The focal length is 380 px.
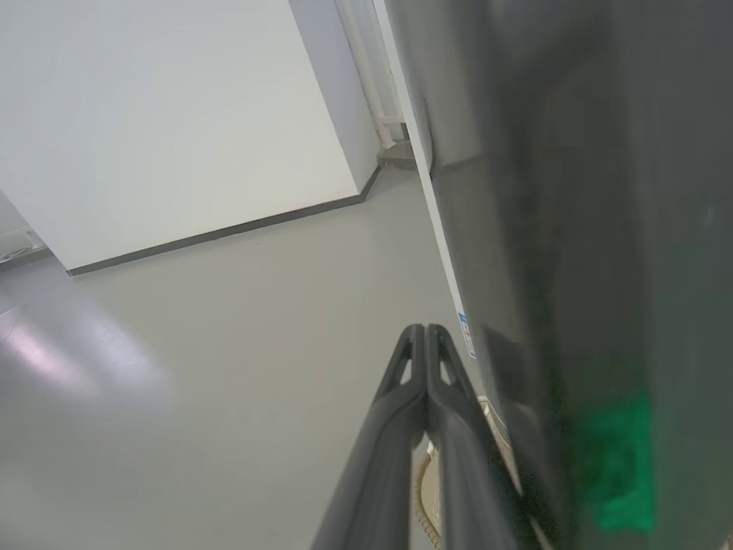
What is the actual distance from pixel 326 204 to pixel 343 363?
1.09 meters

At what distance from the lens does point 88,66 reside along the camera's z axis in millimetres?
1427

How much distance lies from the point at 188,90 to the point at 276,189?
1.661ft

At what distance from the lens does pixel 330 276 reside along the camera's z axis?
1.33 meters

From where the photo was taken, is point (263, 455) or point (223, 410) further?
point (223, 410)

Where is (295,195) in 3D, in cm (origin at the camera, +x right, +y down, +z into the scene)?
(-33.1, -36.7, 184.2)

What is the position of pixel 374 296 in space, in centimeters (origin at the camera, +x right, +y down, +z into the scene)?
(2.3, 6.4, 113.0)

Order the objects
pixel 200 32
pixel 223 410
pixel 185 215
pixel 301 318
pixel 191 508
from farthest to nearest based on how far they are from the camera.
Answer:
pixel 185 215 > pixel 200 32 > pixel 301 318 > pixel 223 410 > pixel 191 508

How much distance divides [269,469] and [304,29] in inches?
61.89

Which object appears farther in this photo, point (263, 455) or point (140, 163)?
point (140, 163)

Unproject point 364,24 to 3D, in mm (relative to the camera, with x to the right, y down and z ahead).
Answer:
(-6, -1142, 1798)

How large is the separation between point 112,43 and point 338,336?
4.126ft

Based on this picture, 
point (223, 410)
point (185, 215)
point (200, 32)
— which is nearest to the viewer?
point (223, 410)

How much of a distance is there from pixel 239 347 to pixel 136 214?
99.0 centimetres

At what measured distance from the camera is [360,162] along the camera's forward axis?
6.240 ft

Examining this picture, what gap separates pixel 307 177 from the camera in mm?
1829

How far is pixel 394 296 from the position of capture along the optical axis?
1091 mm

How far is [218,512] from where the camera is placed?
0.67 metres

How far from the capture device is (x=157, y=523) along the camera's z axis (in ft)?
2.28

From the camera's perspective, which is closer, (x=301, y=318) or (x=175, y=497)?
(x=175, y=497)

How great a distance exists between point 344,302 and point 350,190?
0.86 m

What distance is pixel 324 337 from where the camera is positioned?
1045mm

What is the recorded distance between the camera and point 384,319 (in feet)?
3.32
